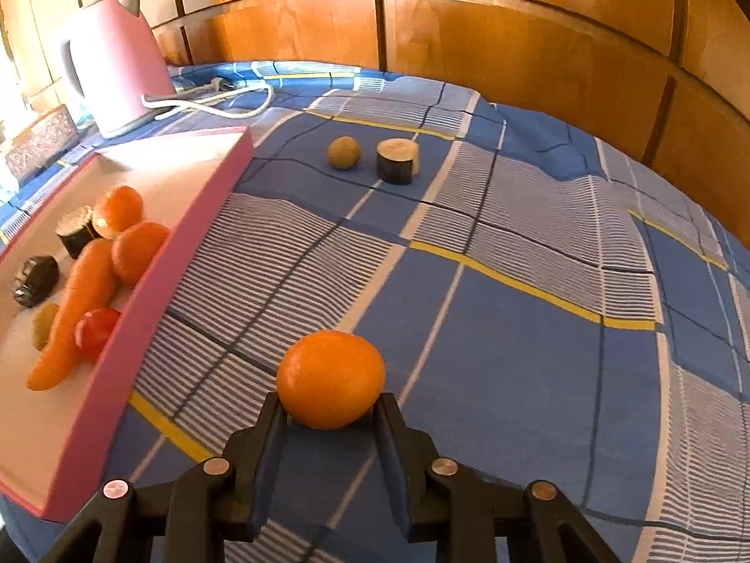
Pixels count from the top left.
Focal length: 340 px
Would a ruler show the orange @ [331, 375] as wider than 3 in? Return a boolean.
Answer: False
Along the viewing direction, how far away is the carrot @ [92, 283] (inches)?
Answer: 6.1
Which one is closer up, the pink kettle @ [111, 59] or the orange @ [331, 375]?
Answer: orange
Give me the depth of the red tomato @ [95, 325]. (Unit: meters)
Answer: 0.134
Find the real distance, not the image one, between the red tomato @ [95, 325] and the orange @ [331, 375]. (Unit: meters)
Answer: 0.117
